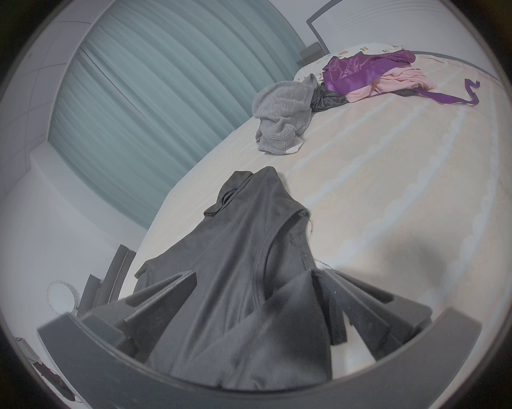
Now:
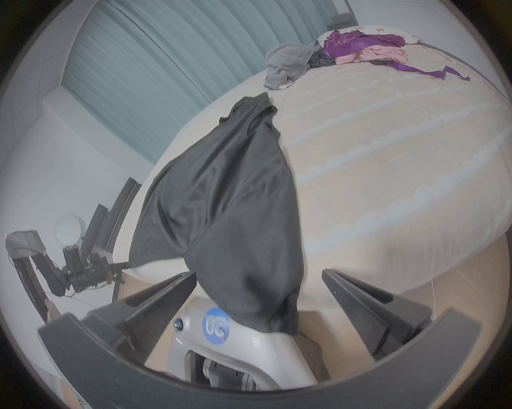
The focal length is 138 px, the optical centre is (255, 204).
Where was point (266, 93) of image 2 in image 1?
[271, 168]
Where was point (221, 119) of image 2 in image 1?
[209, 214]
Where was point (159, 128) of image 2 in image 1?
[147, 193]
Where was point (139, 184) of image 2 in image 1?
[132, 252]
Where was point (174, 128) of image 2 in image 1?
[162, 191]
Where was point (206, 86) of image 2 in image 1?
[189, 146]
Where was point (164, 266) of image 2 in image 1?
out of view
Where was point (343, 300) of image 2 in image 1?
on the gripper
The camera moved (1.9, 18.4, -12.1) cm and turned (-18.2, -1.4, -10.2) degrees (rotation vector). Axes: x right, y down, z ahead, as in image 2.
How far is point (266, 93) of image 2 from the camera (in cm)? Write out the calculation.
In image 1: (271, 168)
Lens distortion: too large to triangulate
Depth by eye: about 30.8 cm
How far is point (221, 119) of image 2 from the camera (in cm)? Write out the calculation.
In image 1: (209, 214)
Lens distortion: too large to triangulate
Depth by eye: about 39.6 cm
